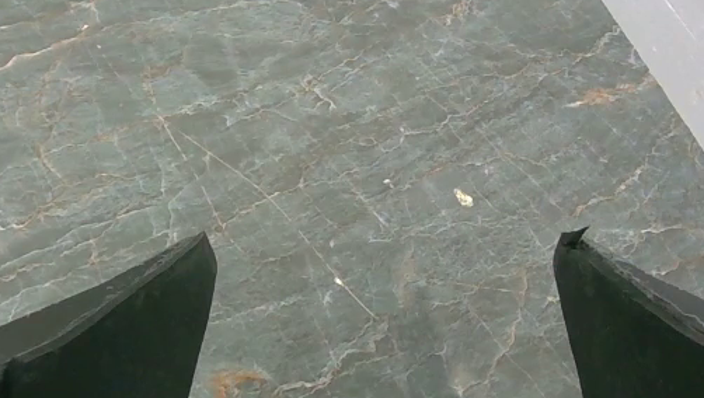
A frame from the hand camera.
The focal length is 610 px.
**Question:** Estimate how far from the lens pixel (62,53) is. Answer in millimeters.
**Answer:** around 276 millimeters

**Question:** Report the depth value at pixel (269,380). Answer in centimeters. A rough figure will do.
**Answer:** around 21 centimeters

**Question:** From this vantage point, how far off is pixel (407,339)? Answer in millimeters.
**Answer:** around 227 millimeters

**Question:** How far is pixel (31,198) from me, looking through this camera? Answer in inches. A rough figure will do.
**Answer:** around 9 inches

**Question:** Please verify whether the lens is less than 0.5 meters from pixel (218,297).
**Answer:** yes

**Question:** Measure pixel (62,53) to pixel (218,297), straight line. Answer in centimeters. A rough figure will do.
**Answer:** around 14 centimeters

